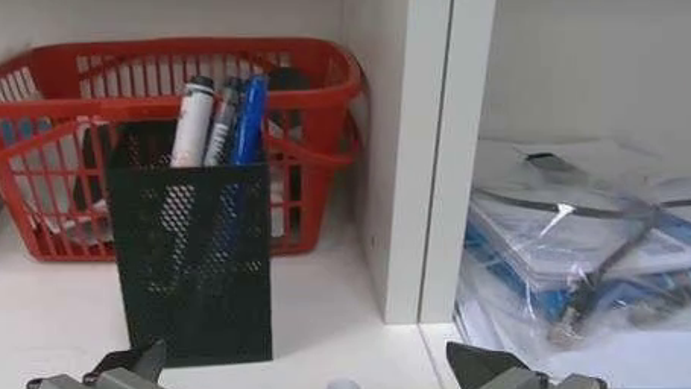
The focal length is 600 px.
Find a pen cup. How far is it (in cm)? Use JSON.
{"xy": [192, 259], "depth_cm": 27.8}
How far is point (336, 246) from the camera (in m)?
0.411
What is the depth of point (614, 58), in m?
0.509
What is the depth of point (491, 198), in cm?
35.6
